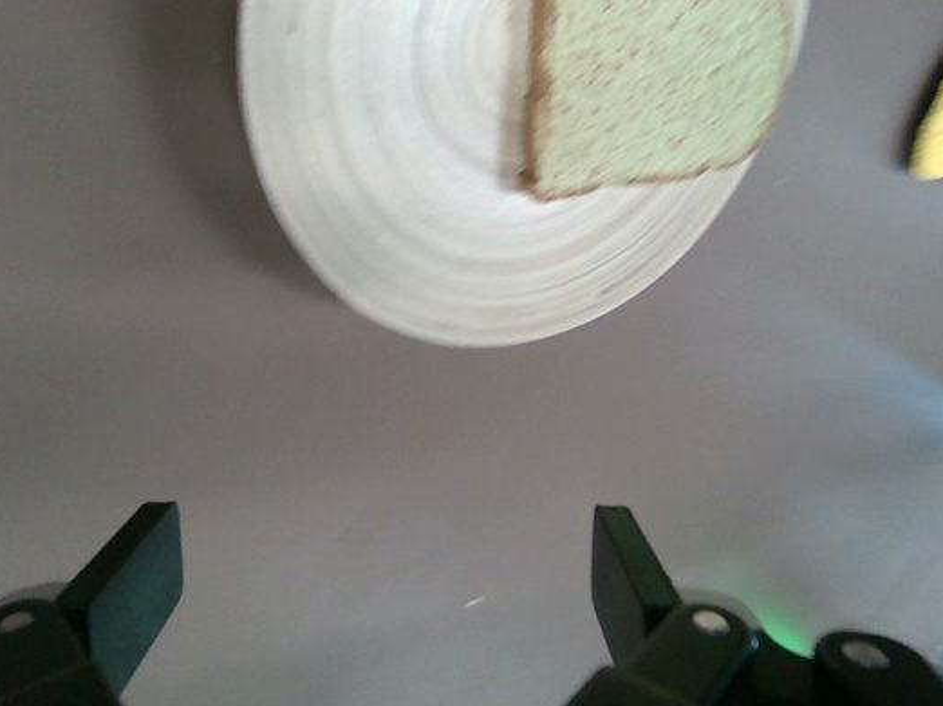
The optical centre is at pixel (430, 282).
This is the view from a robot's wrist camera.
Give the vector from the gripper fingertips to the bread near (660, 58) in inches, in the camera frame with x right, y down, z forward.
(5.0, -6.9, 7.4)

